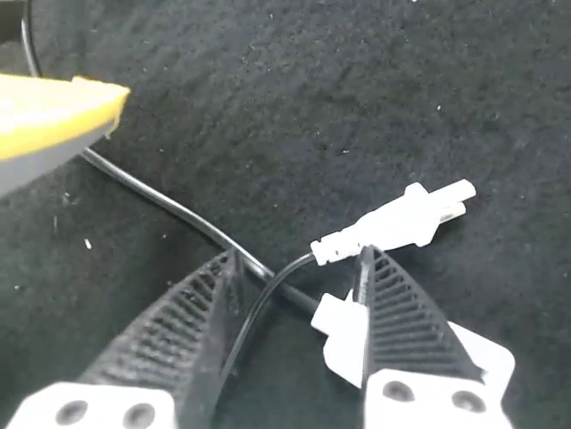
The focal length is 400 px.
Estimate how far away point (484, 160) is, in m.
0.143
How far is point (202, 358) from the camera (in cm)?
8.3
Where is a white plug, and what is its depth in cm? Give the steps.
Position in the image: (409, 219)
Edge pixels: (341, 259), (471, 183)
Apparent size = √((471 − 341)² + (259 − 183)²) = 151 px
Real size ≈ 5.0 cm
Depth = focal length × real size / apparent size = 400 × 5.0 / 151 = 13.2 cm
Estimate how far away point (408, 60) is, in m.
0.151
